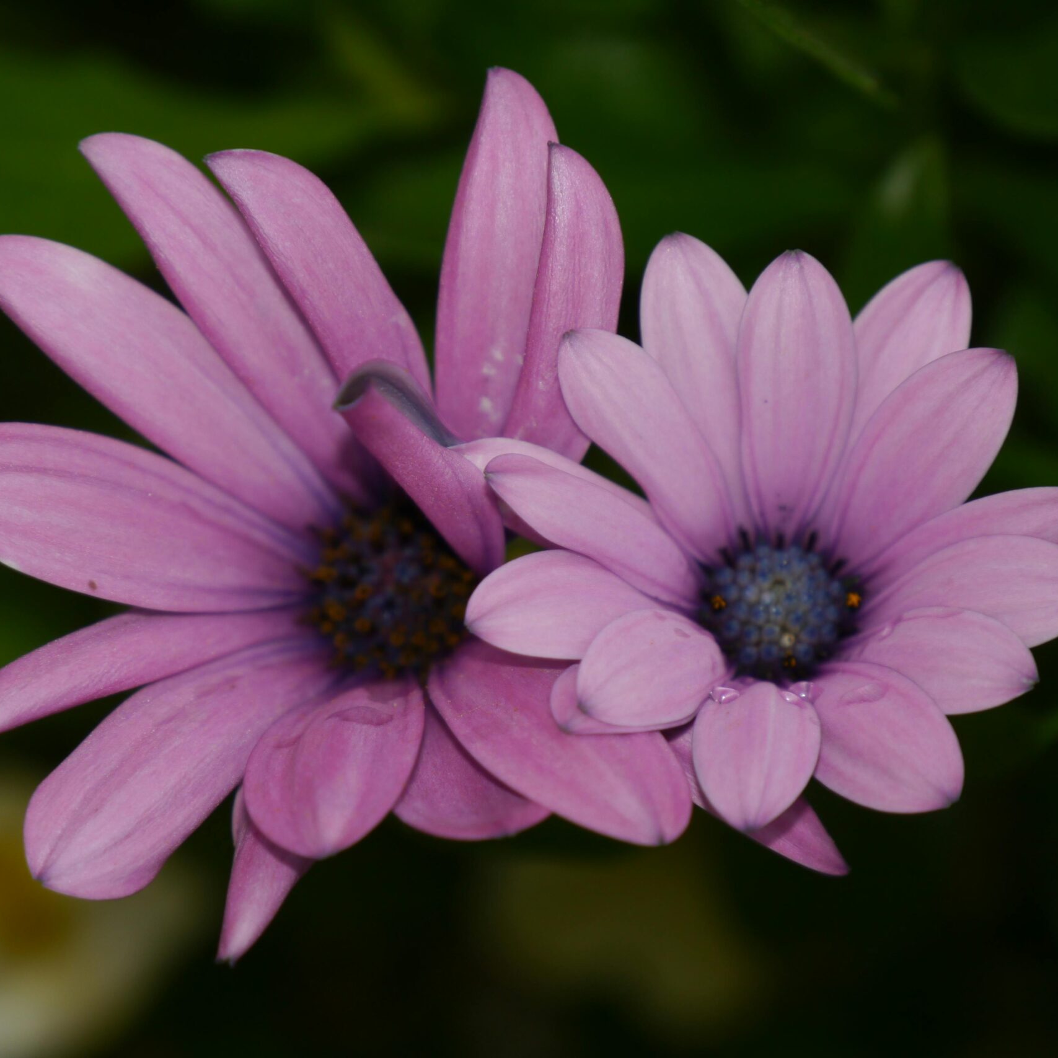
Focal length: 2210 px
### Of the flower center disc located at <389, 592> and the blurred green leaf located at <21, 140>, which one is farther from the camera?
the blurred green leaf

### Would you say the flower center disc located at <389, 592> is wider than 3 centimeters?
no

